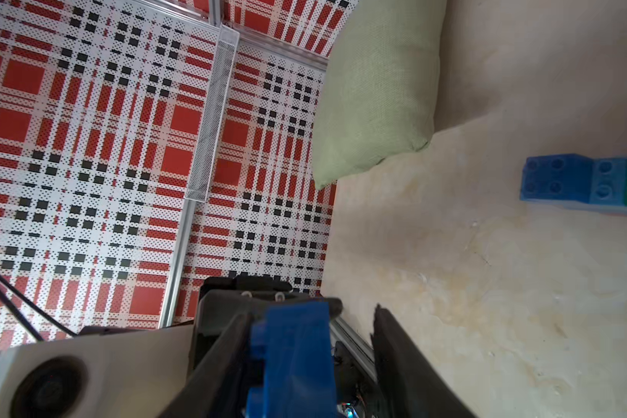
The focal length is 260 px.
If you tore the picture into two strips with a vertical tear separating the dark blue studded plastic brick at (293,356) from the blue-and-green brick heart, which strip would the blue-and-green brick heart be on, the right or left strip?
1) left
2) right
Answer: 2
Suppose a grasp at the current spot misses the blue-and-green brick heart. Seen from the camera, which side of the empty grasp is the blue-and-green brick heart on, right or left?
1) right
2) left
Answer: 1
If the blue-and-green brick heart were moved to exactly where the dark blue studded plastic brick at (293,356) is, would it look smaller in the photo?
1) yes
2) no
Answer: 2
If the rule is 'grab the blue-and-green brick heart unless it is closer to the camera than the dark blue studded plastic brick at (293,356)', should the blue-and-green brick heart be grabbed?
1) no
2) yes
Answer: 2
